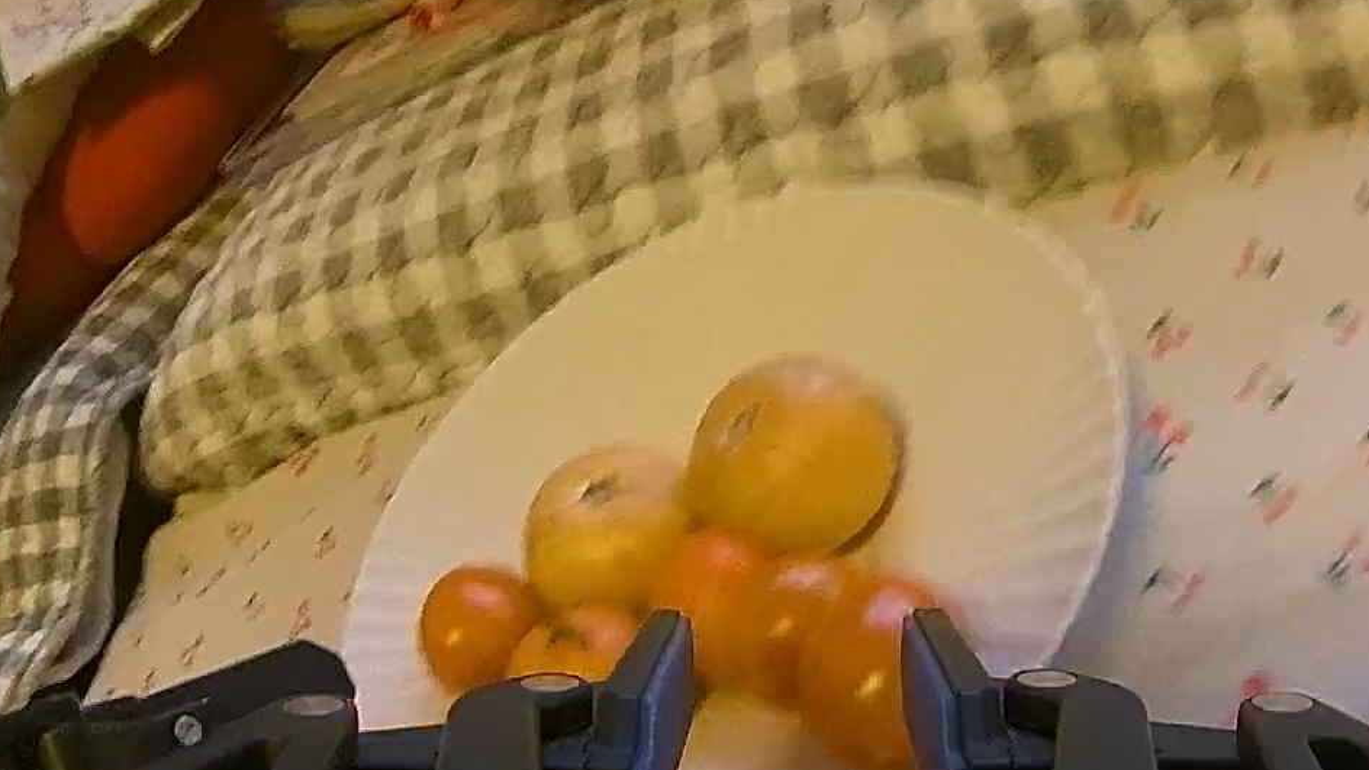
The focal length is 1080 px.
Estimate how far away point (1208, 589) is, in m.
0.226
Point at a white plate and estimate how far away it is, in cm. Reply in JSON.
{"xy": [924, 286], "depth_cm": 27.7}
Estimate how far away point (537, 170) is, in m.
0.383
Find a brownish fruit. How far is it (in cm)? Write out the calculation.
Pixel: (795, 463)
Edge pixels: (704, 412), (889, 496)
Apparent span = sqrt((889 - 704)^2 + (496 - 412)^2) = 203 px
Real span: about 4.9 cm
Distance = focal length * real span / apparent span = 1080 * 4.9 / 203 = 26.1 cm
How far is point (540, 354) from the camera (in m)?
0.330
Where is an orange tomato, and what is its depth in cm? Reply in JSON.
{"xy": [480, 614], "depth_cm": 24.9}
